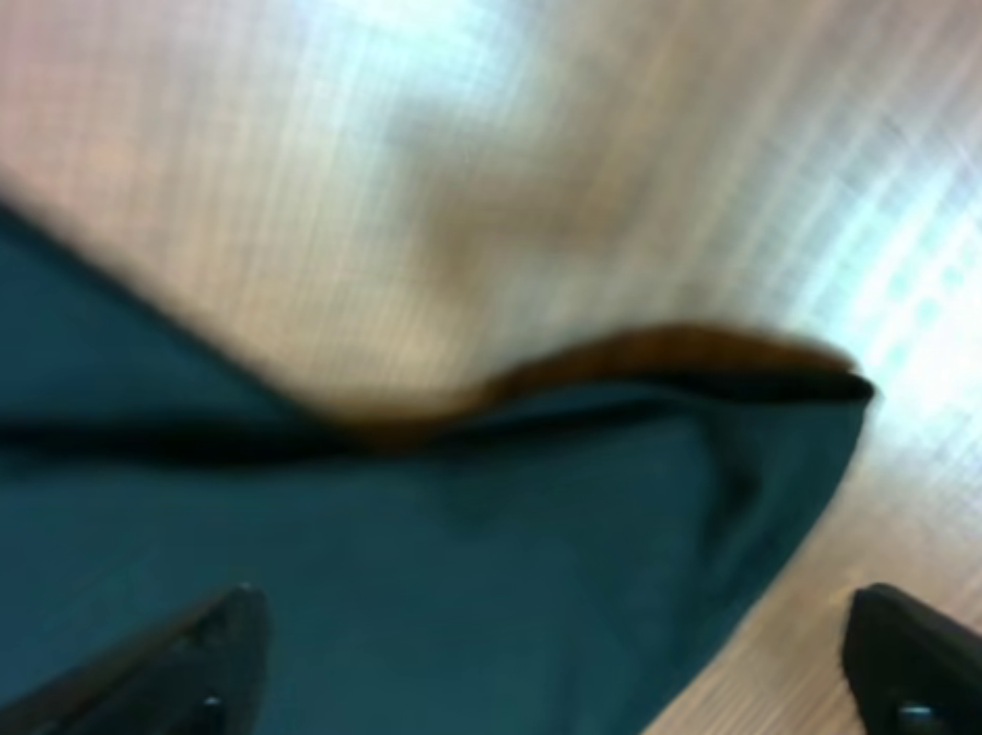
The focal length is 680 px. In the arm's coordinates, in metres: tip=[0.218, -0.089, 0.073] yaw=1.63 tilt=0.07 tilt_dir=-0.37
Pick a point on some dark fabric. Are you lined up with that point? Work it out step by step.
Dark fabric: at (512, 575)
Where the gripper would land: (567, 352)
Gap right in the image ≈ -0.015 m
Gap up in the image ≈ -0.075 m
Image right, in the arm's axes = (cos(yaw), sin(yaw)) = (cos(1.63), sin(1.63)) = (-0.059, 0.998)
Image up, in the arm's axes = (-sin(yaw), cos(yaw)) = (-0.998, -0.059)
Move = gap right · image right + gap up · image up = -0.015 · (-0.059, 0.998) + (-0.075) · (-0.998, -0.059) = (0.076, -0.011) m
Goal = tip + move = (0.218, -0.089) + (0.076, -0.011) = (0.294, -0.100) m
Distance to move = √(0.076² + (-0.011)²) = 0.077 m
Lined up (within 0.02 m)? 0.077 ≥ 0.02, so no
